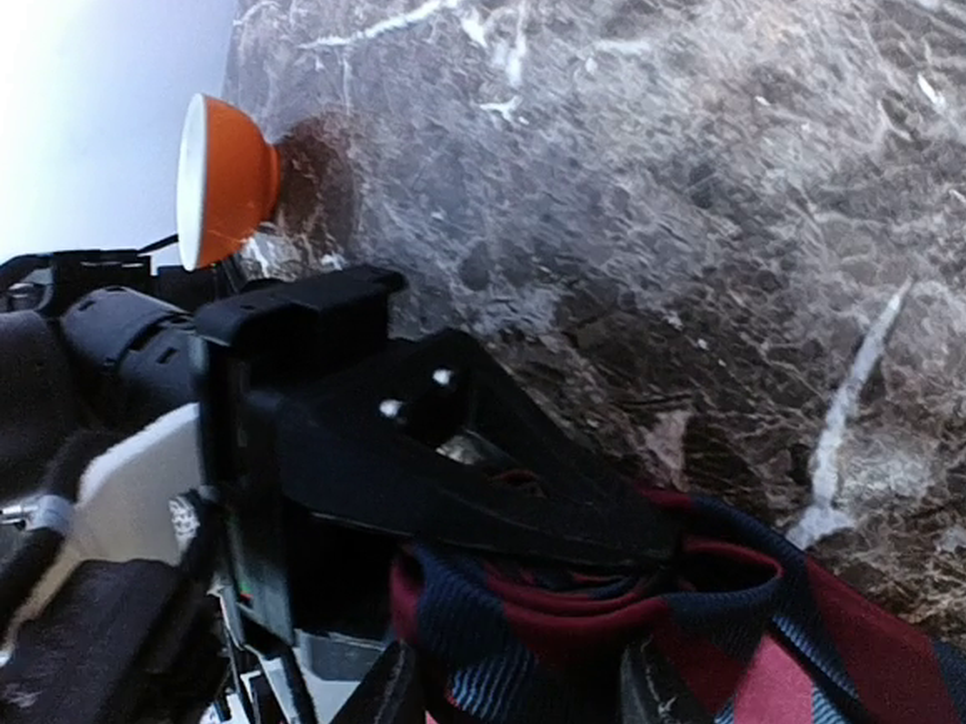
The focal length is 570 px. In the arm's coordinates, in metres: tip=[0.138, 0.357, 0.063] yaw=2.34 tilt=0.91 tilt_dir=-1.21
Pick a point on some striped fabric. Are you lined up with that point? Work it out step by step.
Striped fabric: at (818, 681)
Spot straight below the gripper: (520, 667)
Gap right in the image ≈ 0.042 m
Gap up in the image ≈ -0.003 m
Image right, in the arm's axes = (cos(yaw), sin(yaw)) = (cos(2.34), sin(2.34)) = (-0.696, 0.718)
Image up, in the arm's axes = (-sin(yaw), cos(yaw)) = (-0.718, -0.696)
Move = gap right × image right + gap up × image up = 0.042 × (-0.696, 0.718) + (-0.003) × (-0.718, -0.696) = (-0.027, 0.032) m
Target = tip + move = (0.138, 0.357) + (-0.027, 0.032) = (0.111, 0.389) m
Length of the move = √((-0.027)² + 0.032²) = 0.042 m
Lined up (within 0.02 m)? 0.042 ≥ 0.02, so no
